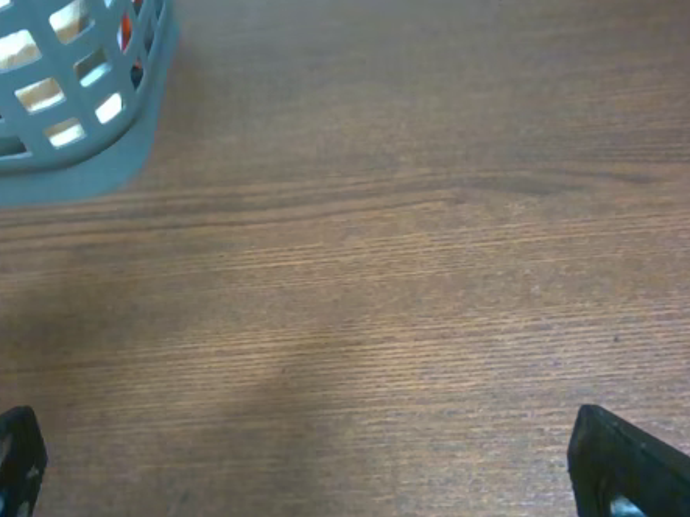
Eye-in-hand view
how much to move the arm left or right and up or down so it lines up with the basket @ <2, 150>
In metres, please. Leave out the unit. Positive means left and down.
+0.160, -0.010
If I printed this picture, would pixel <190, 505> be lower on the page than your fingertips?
yes
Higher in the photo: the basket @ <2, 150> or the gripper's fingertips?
the basket @ <2, 150>
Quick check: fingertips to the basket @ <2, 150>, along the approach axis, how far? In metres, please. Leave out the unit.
0.182
